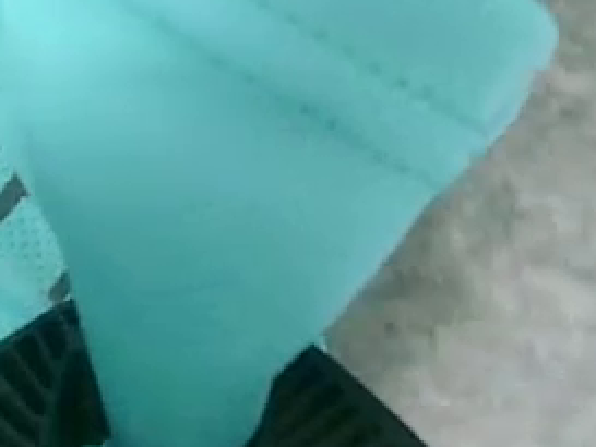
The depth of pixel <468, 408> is 22.0 centimetres.
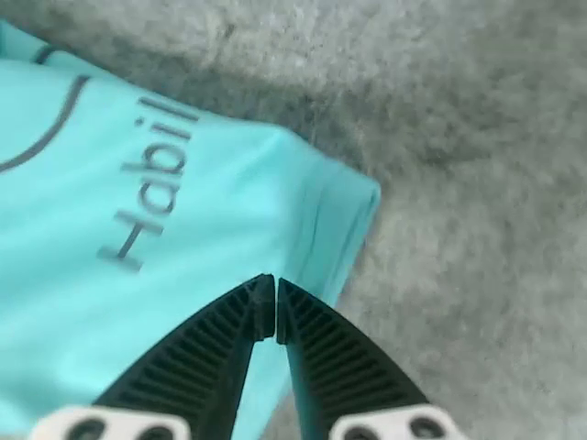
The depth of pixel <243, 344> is 10.9 centimetres.
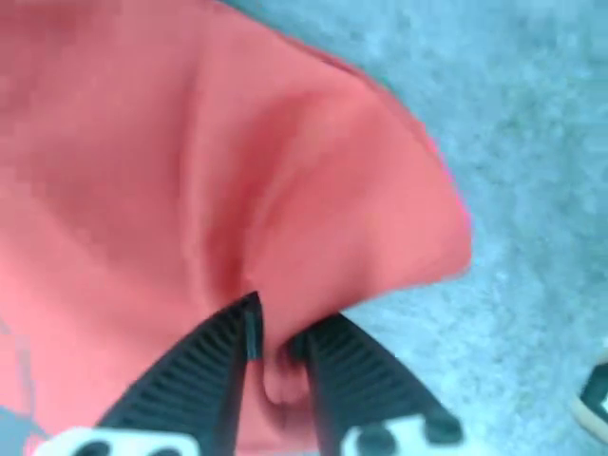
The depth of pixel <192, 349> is 10.1 centimetres.
